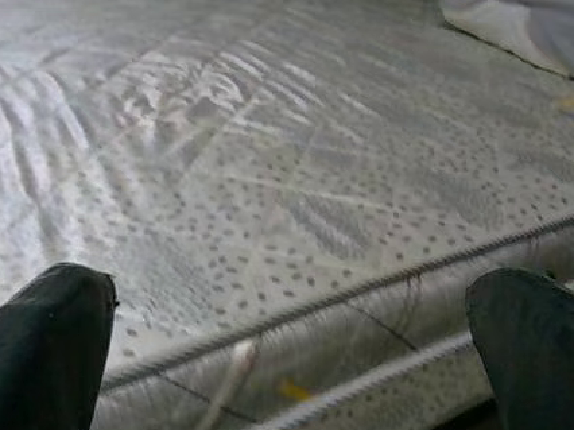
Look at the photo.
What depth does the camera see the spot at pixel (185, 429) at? 33.0 centimeters.
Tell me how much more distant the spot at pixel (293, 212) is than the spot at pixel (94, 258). 8.0 centimeters.
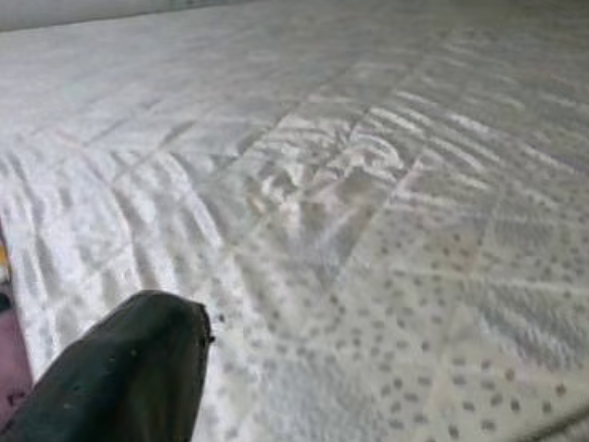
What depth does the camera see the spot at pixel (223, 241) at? 55.4 centimeters.
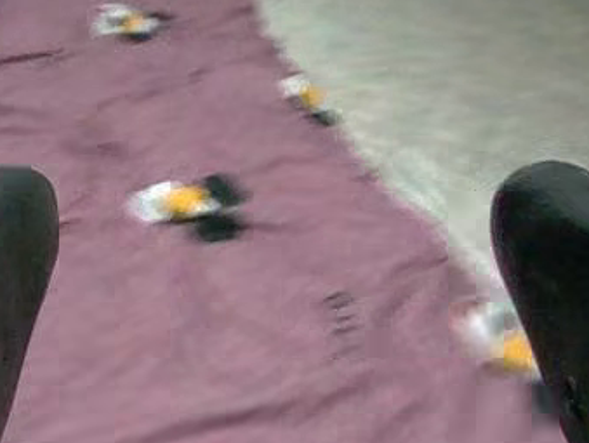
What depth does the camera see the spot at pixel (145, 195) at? 71.8 centimeters.
